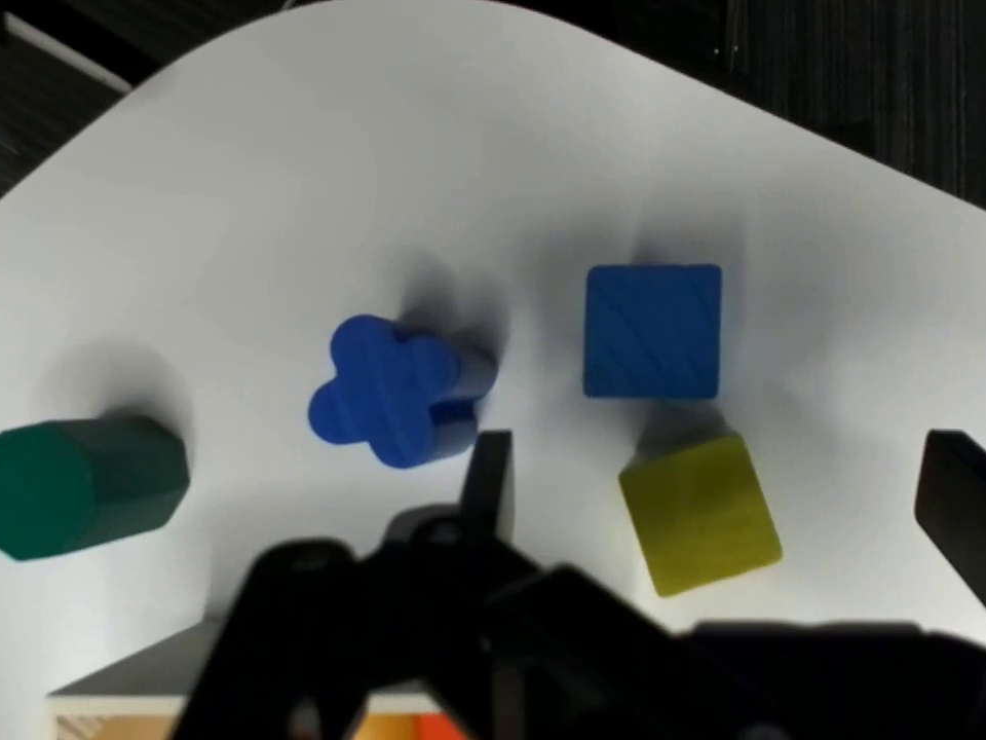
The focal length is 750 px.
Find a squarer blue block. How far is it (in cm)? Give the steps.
Position in the image: (650, 301)
Edge pixels: (584, 331), (719, 331)
Apparent size = 719 - 584 = 135 px
True size ≈ 3.0 cm
Distance from the camera = focal length * true size / apparent size = 750 * 3.0 / 135 = 16.7 cm
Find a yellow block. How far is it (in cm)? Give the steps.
Position in the image: (695, 502)
Edge pixels: (679, 451), (721, 579)
Apparent size = sqrt((721 - 679)^2 + (579 - 451)^2) = 135 px
True size ≈ 2.9 cm
Distance from the camera = focal length * true size / apparent size = 750 * 2.9 / 135 = 16.1 cm
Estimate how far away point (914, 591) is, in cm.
21.5
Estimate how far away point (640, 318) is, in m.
0.168
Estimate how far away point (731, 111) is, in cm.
22.6
